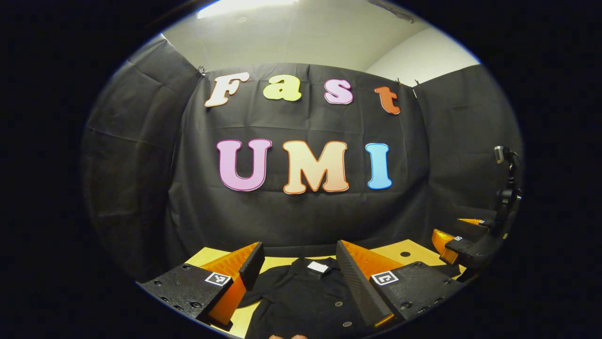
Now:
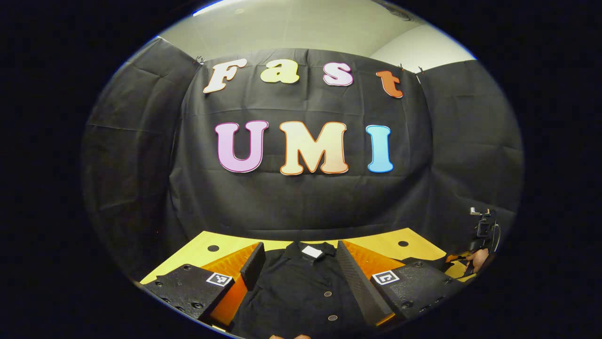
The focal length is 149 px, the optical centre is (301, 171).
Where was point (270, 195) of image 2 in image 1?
[272, 213]
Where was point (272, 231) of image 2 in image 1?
[274, 248]
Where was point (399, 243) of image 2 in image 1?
[401, 253]
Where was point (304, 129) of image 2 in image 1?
[307, 148]
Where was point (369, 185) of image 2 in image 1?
[369, 201]
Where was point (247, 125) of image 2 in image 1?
[250, 143]
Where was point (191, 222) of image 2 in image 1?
[191, 238]
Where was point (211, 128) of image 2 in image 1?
[213, 144]
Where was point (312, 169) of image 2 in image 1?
[314, 188]
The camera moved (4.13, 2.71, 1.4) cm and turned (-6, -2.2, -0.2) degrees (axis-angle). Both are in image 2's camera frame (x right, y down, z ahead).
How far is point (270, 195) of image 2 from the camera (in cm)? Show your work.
Same point in image 1: (272, 213)
Lens distortion: too large to triangulate
Depth ≈ 73.6 cm
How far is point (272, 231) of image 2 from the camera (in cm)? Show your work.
Same point in image 1: (274, 248)
Lens distortion: too large to triangulate
Depth ≈ 75.7 cm
